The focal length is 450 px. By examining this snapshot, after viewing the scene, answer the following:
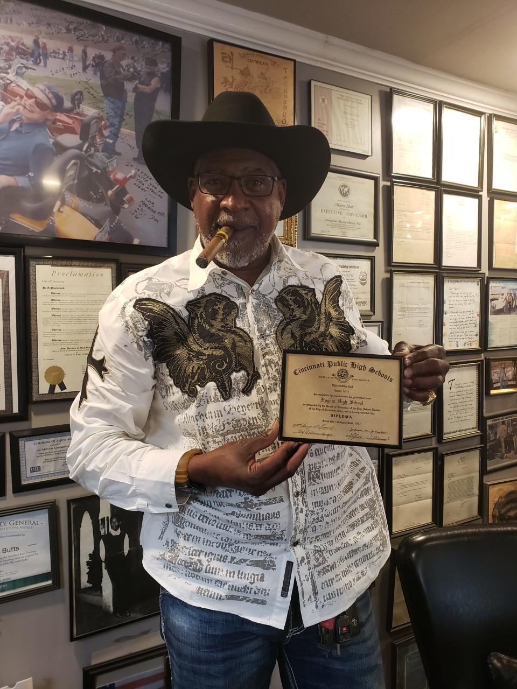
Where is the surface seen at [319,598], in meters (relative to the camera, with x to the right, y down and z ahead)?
(0.12, 0.49, 0.86)

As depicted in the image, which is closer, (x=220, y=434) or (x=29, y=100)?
(x=220, y=434)

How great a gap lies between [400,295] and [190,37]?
113cm

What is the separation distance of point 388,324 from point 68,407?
1179mm

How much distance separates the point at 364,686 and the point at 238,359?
728 millimetres

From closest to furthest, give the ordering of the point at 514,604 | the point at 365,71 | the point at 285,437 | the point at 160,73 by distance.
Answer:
the point at 285,437 < the point at 514,604 < the point at 160,73 < the point at 365,71

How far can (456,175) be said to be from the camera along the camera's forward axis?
6.14 feet

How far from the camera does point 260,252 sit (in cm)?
95

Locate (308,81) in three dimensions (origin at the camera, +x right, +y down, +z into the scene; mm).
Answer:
(172, -901, 1541)

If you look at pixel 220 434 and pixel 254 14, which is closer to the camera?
pixel 220 434

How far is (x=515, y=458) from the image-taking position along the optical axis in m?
2.14

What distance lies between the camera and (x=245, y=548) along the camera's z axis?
2.80 feet

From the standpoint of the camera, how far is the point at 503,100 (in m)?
1.97

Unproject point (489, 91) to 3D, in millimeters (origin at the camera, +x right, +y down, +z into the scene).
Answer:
(984, -1078, 1918)

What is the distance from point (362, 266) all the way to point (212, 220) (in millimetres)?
917

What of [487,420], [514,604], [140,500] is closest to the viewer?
[140,500]

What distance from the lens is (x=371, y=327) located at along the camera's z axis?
1717 mm

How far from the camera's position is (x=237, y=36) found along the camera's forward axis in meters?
1.40

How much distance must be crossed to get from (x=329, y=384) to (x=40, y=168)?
0.98 meters

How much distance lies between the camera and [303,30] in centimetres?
148

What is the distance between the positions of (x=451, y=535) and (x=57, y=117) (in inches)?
57.0

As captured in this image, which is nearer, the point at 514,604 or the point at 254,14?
the point at 514,604

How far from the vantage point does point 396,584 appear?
1.78 meters
